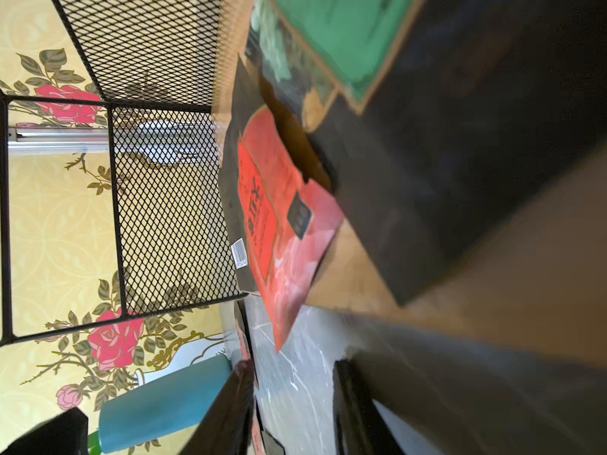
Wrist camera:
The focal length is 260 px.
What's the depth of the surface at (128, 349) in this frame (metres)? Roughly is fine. 0.57 metres
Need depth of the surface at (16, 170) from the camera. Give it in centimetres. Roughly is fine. 52 centimetres
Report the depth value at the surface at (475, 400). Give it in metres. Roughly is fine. 0.05 metres
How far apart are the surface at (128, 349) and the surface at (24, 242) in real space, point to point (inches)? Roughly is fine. 12 inches
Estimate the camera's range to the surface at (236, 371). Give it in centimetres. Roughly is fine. 9 centimetres
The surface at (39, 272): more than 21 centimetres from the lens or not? yes
